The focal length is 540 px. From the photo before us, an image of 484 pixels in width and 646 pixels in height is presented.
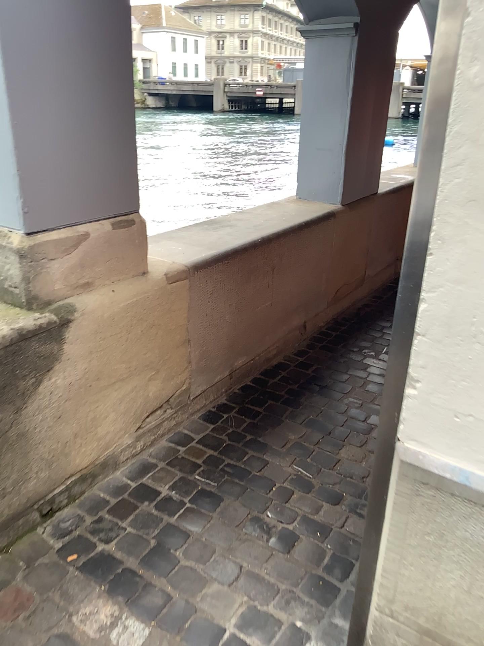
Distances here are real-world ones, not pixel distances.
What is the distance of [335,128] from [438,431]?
249 centimetres

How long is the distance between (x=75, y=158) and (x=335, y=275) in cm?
199

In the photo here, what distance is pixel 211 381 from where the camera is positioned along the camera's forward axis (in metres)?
2.42

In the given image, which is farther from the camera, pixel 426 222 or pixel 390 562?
pixel 390 562

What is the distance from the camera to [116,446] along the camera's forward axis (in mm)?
1998

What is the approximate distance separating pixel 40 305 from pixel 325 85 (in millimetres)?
2121

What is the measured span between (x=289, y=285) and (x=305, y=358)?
1.33ft

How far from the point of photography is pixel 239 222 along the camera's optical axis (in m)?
2.70

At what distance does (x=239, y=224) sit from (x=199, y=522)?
145cm

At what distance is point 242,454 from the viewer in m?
2.09

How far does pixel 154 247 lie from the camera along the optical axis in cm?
224

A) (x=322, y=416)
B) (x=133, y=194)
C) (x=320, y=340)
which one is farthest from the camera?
(x=320, y=340)

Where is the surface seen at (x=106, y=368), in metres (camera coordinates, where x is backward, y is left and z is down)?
(-1.84, 0.46, 0.18)

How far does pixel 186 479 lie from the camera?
1.94 m

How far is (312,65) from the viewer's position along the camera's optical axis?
9.67 ft

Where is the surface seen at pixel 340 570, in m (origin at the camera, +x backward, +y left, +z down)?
(-1.59, -0.29, 0.75)

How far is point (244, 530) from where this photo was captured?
1718 millimetres

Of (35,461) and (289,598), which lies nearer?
(289,598)

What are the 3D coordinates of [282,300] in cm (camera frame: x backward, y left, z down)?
(-277, -21, -8)

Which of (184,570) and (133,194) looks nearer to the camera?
(184,570)

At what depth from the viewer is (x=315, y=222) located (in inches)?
113

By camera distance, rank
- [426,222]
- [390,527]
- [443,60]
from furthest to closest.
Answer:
1. [390,527]
2. [426,222]
3. [443,60]

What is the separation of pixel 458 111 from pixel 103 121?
122 centimetres
